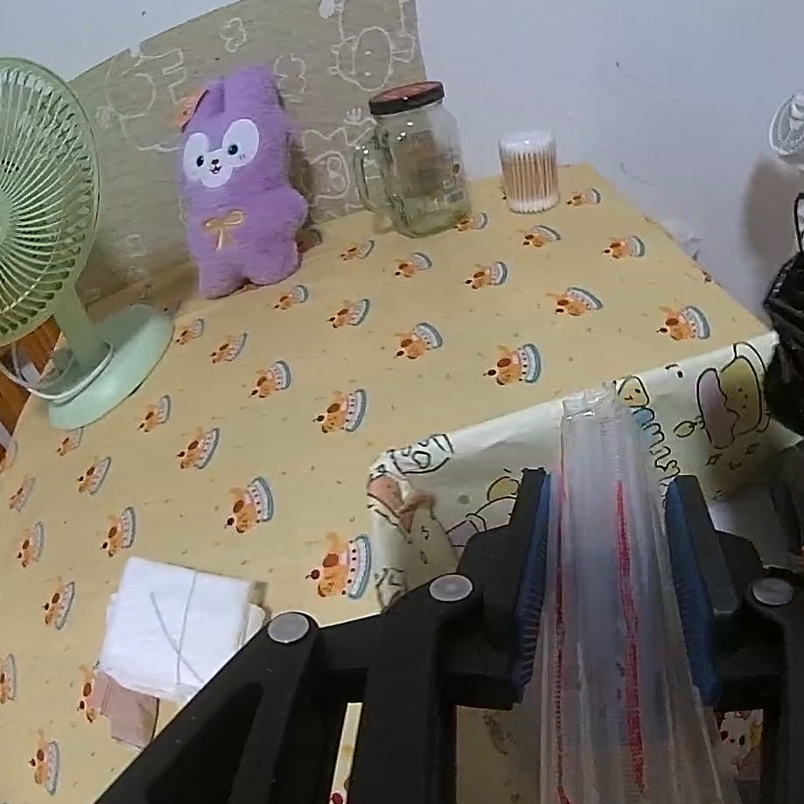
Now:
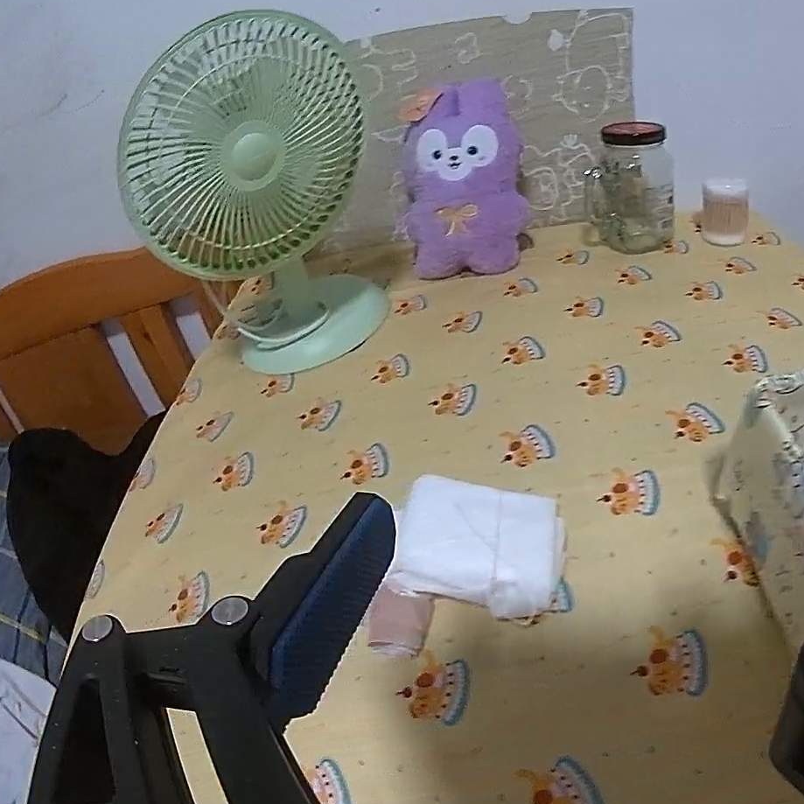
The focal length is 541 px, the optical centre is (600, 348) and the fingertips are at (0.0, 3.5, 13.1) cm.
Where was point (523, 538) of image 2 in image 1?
[207, 635]
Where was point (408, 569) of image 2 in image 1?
[114, 667]
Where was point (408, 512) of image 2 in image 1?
[116, 603]
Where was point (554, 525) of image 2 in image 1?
[243, 617]
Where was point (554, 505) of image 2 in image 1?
[247, 589]
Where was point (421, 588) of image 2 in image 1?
[132, 685]
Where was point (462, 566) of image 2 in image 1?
[153, 667]
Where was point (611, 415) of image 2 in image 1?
[340, 459]
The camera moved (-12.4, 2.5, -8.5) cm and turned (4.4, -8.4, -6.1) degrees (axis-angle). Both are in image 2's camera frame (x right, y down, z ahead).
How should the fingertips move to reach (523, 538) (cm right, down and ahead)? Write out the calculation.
In image 1: (207, 635)
Lens distortion: too large to triangulate
Depth by eye ≈ 26.9 cm
Right of the camera ≈ -4.0 cm
Down from the camera ≈ 9.9 cm
Offset = (right, down, depth) - fingertips = (-4.0, 9.9, 26.9) - (0.0, 3.5, 13.1) = (-4.0, 6.4, 13.8) cm
Between the fingers? no
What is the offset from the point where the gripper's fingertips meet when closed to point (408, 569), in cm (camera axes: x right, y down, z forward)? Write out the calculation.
In image 1: (114, 667)
Lens distortion: too large to triangulate
Depth by eye ≈ 24.8 cm
Right of the camera ≈ -9.9 cm
Down from the camera ≈ 11.3 cm
Offset = (right, down, depth) - fingertips = (-9.9, 11.3, 24.8) - (0.0, 3.5, 13.1) = (-9.9, 7.8, 11.7) cm
Between the fingers? no
